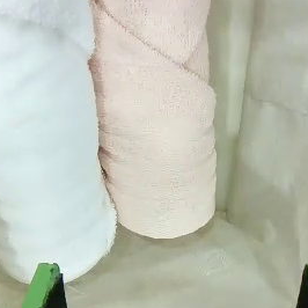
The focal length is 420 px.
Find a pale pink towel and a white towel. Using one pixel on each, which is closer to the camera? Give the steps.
Pale pink towel: pixel (148, 83), depth ≈ 21.0 cm
White towel: pixel (16, 141), depth ≈ 18.1 cm
Depths: 18.1 < 21.0
Closer to the camera: white towel
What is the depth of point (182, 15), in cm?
19.5
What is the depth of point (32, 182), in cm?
20.1
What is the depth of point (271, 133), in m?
0.296
